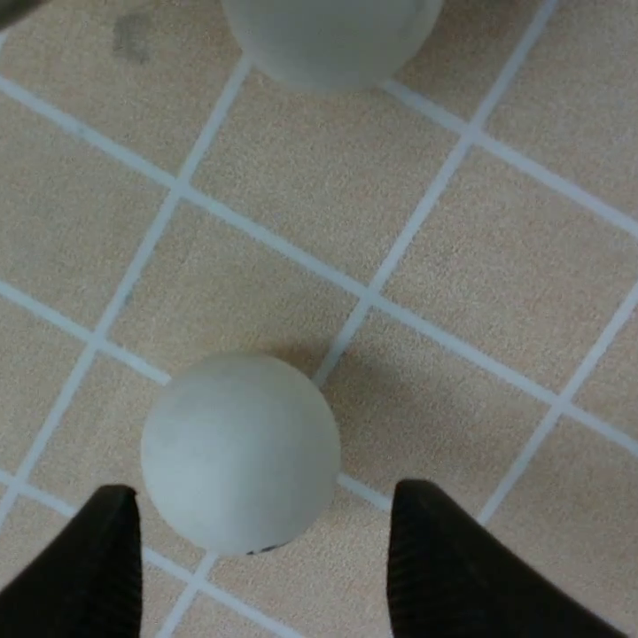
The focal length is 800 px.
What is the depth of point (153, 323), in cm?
17.9
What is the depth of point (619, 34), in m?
0.162
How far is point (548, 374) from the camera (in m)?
0.176
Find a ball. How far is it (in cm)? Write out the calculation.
Pixel: (238, 432)
Opposite edges: (240, 353), (240, 554)
Apparent size = 554 - 353 = 201 px
True size ≈ 3.9 cm
Distance = focal length × true size / apparent size = 800 × 3.9 / 201 = 15.5 cm
